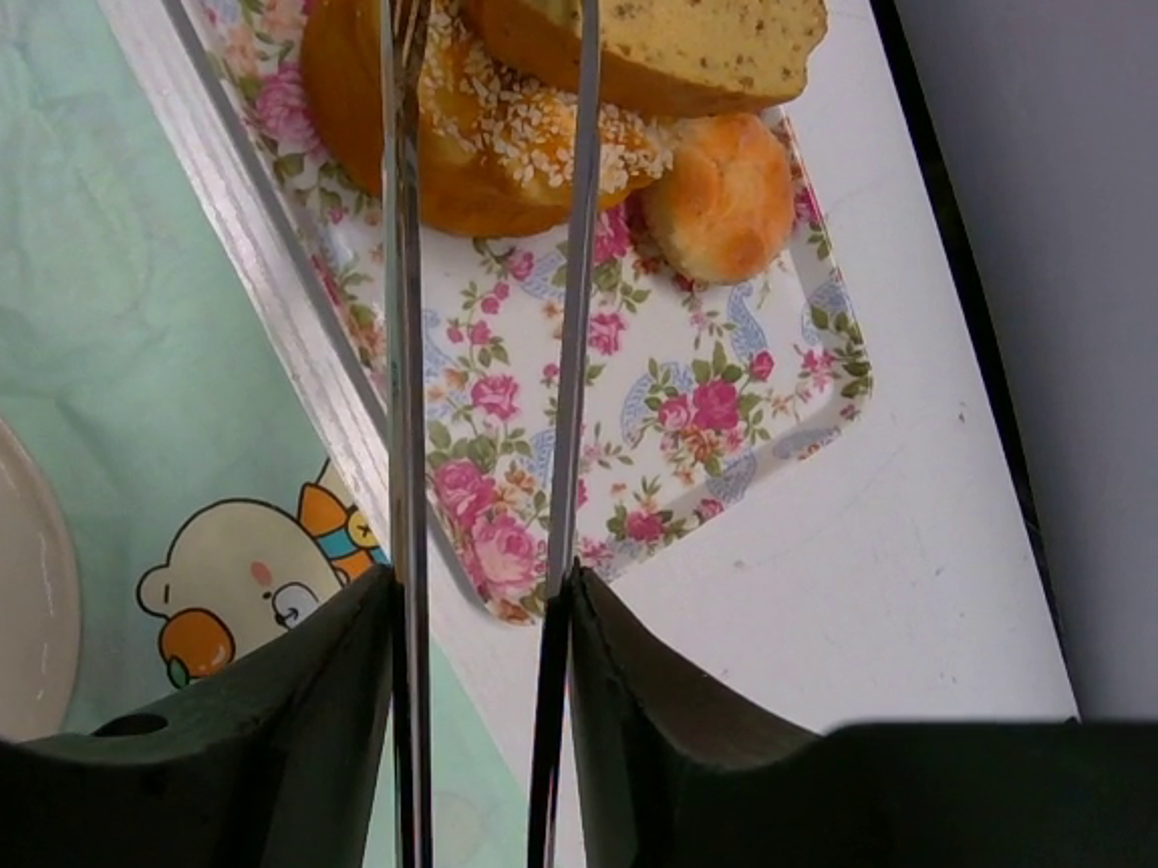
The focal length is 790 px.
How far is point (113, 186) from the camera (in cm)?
25.4
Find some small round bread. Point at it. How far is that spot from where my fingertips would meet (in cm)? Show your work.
Where the fingertips would meet: pixel (480, 583), depth ≈ 14.9 cm
Small round bread: pixel (721, 212), depth ≈ 29.9 cm
Forward = object depth − fingertip depth = 29.9 − 14.9 = 15.0 cm
Right of the fingertips ≈ 8.5 cm
Down from the fingertips ≈ -12.4 cm
Total distance = √(forward² + right² + down²) = √(15.0² + 8.5² + (-12.4)²) = 21.2 cm
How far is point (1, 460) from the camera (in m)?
0.244
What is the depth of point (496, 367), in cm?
30.8
